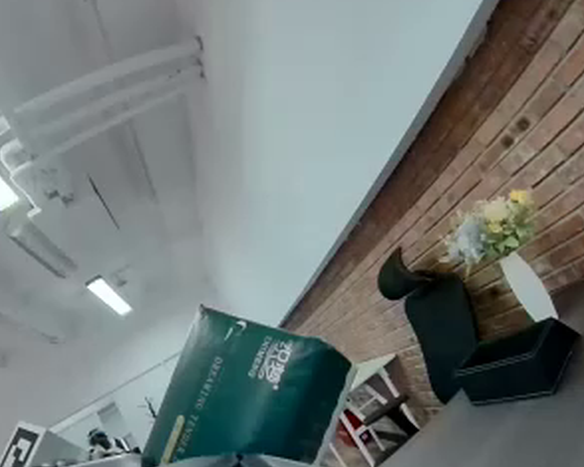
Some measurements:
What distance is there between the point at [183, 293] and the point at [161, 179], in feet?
7.7 ft
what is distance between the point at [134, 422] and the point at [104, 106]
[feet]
13.6 ft
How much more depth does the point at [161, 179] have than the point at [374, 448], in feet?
2.4 ft
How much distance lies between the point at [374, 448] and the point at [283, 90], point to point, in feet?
7.7 ft
